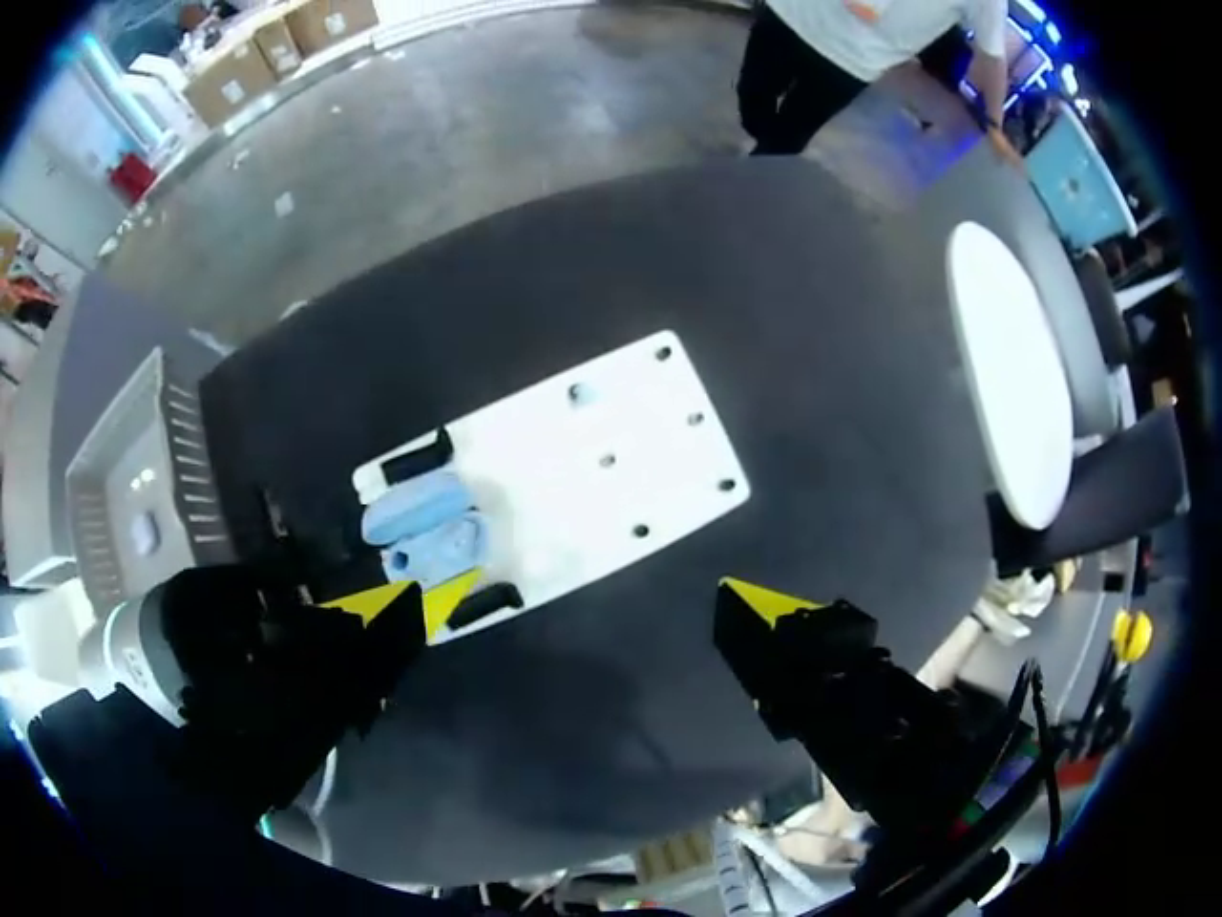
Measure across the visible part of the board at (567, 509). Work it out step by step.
Actual size ~ 15.7 cm
Endpoints: (516, 394), (598, 577)
Size in pixels = sqrt((598 - 516)**2 + (577 - 394)**2) = 201 px
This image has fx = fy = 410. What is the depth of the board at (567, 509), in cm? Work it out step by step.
Distance = focal length * actual size / size in pixels = 410 * 15.7 / 201 = 32.0 cm
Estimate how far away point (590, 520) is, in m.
0.30
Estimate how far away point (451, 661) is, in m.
0.28
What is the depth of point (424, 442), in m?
0.31
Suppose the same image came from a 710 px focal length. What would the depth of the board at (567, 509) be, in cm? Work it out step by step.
Distance = focal length * actual size / size in pixels = 710 * 15.7 / 201 = 55.5 cm
